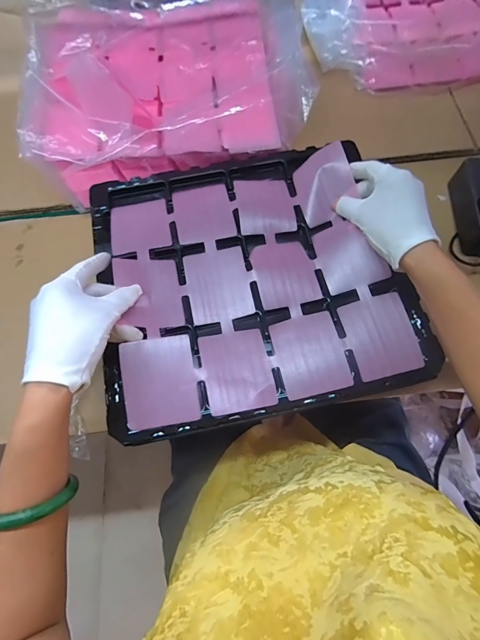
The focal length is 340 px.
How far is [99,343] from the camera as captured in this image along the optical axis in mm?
307

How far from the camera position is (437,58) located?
57.0 centimetres

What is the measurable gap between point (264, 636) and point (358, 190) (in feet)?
1.412

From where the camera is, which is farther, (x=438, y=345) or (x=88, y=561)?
(x=88, y=561)

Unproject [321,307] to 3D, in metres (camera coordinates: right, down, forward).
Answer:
(0.096, -0.015, 0.399)

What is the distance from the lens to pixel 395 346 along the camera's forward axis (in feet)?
1.220

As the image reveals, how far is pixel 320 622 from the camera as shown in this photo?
19.5 cm

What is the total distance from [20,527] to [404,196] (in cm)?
45.8

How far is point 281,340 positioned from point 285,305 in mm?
43

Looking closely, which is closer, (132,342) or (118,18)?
(132,342)

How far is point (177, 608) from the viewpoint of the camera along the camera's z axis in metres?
0.210

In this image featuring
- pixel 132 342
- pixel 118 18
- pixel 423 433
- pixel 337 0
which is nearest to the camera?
pixel 132 342

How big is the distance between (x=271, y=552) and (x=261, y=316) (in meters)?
0.229

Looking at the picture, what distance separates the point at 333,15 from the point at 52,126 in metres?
0.503

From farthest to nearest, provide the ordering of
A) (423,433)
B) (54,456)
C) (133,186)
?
(423,433) > (133,186) > (54,456)

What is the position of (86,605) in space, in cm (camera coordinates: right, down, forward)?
(-43.5, 80.9, 96.3)

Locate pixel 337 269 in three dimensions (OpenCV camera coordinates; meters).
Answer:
(0.116, -0.060, 0.404)

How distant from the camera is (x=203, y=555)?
24.5cm

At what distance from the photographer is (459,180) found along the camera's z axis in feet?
1.638

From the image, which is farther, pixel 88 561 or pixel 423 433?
pixel 88 561

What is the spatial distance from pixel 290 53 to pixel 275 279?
33.3 centimetres

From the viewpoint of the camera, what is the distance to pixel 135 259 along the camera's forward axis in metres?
0.403

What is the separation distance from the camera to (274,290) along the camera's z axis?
1.306 ft
